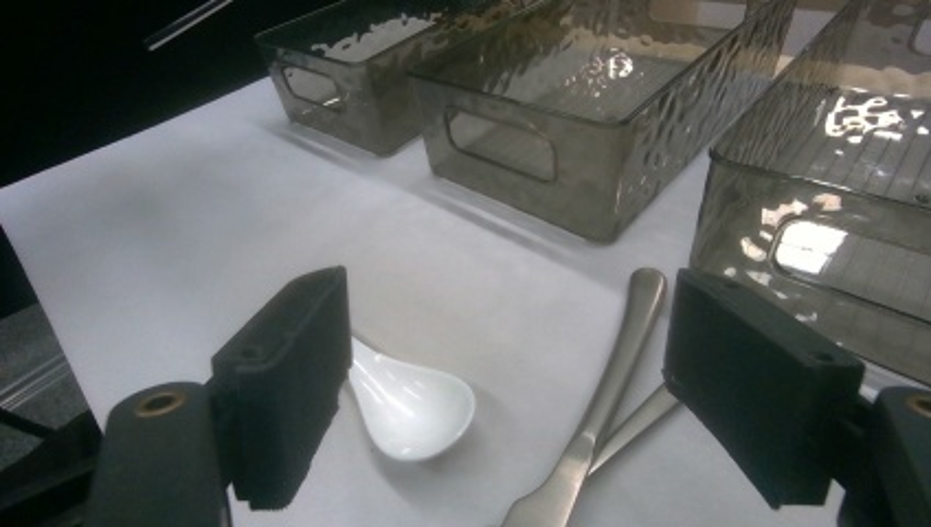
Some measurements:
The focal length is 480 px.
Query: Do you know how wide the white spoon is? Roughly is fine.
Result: Around 4 centimeters, I'd say.
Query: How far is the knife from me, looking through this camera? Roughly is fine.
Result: It's about 19 centimeters away.
